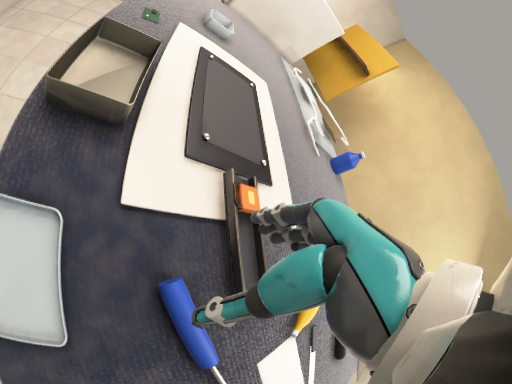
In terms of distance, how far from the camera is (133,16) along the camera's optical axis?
31.5 cm

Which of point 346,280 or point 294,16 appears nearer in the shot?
point 346,280

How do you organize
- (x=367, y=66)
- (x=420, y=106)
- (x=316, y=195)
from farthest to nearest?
(x=420, y=106), (x=367, y=66), (x=316, y=195)

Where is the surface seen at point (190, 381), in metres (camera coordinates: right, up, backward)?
(-0.104, -0.301, -0.194)

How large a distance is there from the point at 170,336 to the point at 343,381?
2.886 ft

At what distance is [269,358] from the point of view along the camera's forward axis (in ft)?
1.05

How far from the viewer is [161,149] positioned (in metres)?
0.30

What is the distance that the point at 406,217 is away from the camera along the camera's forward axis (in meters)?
1.58

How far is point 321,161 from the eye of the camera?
100.8 cm

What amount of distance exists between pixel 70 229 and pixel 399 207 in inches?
89.70

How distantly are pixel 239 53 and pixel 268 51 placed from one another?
0.53m

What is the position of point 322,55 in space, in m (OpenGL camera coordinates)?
(0.752, 1.543, -1.752)

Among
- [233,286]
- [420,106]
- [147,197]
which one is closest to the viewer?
[147,197]

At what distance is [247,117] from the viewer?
0.53m

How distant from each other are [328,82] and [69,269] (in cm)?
214.3

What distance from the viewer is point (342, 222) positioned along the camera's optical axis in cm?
6.3

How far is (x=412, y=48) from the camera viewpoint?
62.32 inches

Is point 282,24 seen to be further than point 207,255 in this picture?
Yes

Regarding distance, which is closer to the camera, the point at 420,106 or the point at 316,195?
the point at 316,195

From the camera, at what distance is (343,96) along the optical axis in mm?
2307

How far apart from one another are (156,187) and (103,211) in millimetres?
92

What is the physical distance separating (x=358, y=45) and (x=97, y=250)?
7.933ft

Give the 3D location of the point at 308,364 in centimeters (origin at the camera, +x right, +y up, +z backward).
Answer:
(15.5, -51.0, -40.5)
